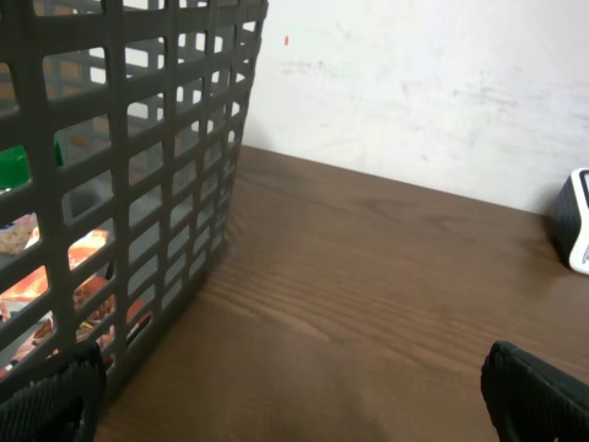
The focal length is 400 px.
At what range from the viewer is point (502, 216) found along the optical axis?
1.830 feet

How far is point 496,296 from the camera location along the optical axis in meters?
0.404

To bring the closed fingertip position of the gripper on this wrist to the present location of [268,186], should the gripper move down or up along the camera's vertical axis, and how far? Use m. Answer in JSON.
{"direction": "up", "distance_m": 0.081}

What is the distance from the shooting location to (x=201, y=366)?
28.6 centimetres

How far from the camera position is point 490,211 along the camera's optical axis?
568 millimetres

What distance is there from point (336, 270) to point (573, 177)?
0.330 m

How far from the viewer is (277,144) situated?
0.638 meters

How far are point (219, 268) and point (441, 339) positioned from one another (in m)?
0.210

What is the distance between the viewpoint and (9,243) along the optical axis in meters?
0.322

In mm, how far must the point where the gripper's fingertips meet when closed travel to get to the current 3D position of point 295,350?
227

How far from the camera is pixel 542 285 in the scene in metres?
0.429

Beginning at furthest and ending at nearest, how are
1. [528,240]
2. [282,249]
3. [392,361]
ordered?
1. [528,240]
2. [282,249]
3. [392,361]

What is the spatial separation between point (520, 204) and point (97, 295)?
1.918ft

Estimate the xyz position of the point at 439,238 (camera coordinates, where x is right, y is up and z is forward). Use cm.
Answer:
(17.5, -2.2, 48.2)

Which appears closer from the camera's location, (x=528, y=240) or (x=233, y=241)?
(x=233, y=241)

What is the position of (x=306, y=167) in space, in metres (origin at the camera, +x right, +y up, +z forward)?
(0.018, 0.081, 0.606)

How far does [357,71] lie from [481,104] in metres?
0.173

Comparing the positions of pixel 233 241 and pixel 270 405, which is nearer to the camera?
pixel 270 405

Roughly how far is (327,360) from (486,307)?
0.594 feet

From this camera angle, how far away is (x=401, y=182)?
0.610m

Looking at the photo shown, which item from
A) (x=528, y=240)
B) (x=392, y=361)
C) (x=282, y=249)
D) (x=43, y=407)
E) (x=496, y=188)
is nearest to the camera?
(x=43, y=407)

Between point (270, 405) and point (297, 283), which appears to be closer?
point (270, 405)

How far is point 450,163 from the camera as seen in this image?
1.913 feet

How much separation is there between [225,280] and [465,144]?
399mm

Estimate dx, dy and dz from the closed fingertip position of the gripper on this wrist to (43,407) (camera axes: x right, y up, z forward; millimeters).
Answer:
(-46, -1, -21)

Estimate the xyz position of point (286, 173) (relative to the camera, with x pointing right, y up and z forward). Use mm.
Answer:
(-12, 68, 580)

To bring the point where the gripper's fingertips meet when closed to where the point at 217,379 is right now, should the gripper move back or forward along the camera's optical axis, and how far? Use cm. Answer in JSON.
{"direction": "forward", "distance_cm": 18.5}
